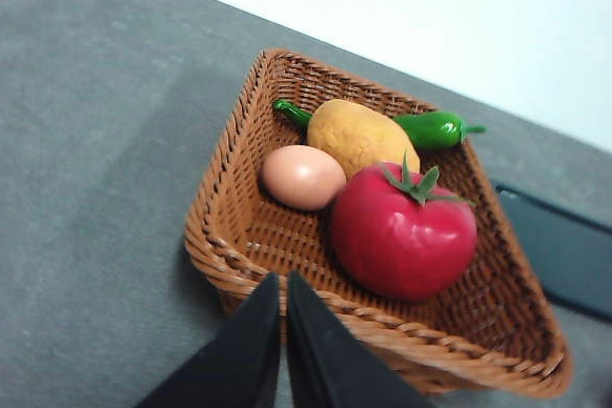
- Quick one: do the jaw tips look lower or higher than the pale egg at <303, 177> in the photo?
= lower
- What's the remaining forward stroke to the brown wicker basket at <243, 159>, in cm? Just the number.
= 17.2
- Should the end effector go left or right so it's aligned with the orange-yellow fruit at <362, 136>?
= right
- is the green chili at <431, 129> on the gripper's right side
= yes
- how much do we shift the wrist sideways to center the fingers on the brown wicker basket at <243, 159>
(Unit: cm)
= 2.6 left
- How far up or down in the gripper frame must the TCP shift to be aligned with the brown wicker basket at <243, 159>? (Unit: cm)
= 2.5 down
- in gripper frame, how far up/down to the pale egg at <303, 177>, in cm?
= 4.3 down
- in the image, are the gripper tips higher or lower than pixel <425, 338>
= higher
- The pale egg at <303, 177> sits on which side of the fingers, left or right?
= right
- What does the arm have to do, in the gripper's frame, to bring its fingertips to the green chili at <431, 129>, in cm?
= 12.4 right; 3.8 down; 28.4 forward
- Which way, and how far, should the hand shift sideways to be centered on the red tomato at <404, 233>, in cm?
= 6.3 right
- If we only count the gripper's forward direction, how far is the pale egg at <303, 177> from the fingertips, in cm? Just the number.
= 18.8
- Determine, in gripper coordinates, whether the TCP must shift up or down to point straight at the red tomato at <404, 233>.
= down
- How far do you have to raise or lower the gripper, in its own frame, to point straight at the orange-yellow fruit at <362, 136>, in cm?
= 2.7 down
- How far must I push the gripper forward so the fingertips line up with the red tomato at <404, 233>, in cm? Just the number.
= 12.2
